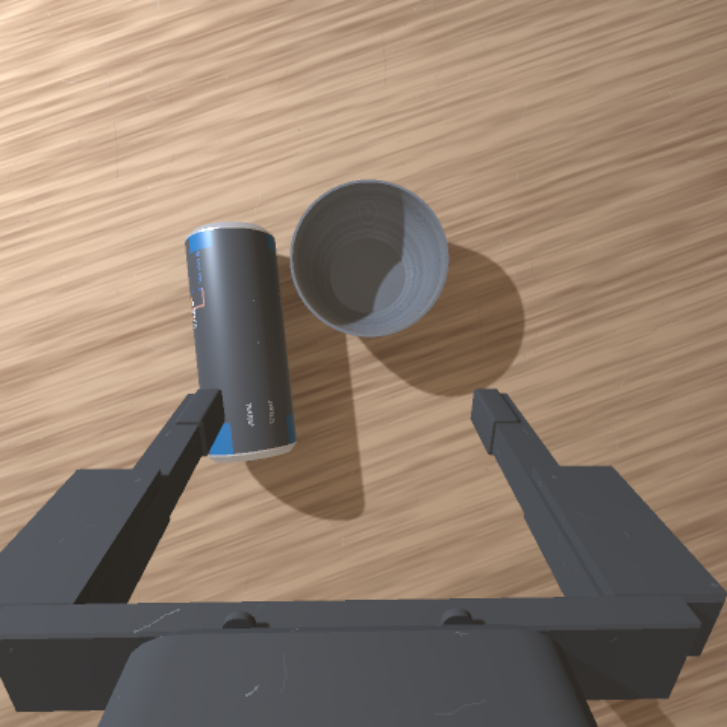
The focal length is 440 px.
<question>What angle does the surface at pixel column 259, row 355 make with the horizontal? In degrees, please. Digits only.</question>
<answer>34</answer>
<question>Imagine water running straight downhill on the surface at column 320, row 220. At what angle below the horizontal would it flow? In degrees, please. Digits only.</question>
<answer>71</answer>
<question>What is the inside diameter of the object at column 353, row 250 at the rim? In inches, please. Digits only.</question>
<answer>3.4</answer>
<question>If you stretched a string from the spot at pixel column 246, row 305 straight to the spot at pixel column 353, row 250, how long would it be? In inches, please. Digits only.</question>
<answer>3.5</answer>
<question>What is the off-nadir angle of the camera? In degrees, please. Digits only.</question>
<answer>3</answer>
